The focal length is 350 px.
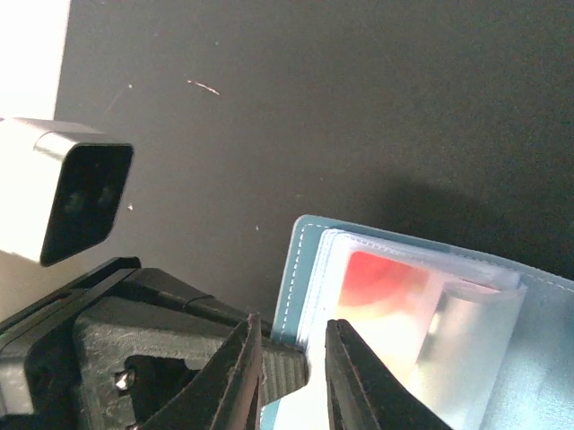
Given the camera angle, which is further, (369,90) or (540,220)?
(369,90)

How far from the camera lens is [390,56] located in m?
0.160

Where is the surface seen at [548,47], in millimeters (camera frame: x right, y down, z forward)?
(94, -60, 123)

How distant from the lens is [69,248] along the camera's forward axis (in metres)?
0.123

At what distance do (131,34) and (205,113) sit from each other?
0.502ft

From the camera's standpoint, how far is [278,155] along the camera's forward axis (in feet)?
0.660

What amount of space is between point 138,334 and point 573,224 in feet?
0.495

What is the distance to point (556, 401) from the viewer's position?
4.40 inches

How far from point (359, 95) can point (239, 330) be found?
13.0cm

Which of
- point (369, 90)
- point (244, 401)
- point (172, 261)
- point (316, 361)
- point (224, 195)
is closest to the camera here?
point (244, 401)

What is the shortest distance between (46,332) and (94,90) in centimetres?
34.2

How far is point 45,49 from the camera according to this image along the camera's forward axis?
0.483 metres

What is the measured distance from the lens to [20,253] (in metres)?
0.108

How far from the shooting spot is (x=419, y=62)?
0.152 m

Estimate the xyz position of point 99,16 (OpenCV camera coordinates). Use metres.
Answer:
(-0.199, -0.216, 0.375)

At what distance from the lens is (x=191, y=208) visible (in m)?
0.251

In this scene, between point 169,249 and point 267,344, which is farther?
point 169,249

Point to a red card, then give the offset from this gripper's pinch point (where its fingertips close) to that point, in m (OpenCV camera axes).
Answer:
[384, 279], offset (0.034, -0.010, 0.032)
